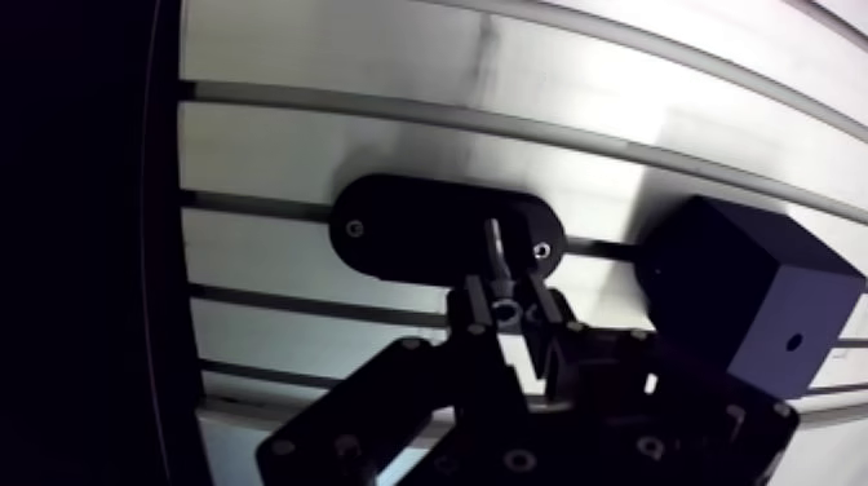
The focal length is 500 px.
Measure the screwed black plate at (x=404, y=221) for me, longest side.
[a] 41.4 cm
[b] 20.8 cm
[c] 10.4 cm
[c]

narrower than 3 cm, the screwed black plate at (x=404, y=221)?
[a] Yes
[b] No
[b]

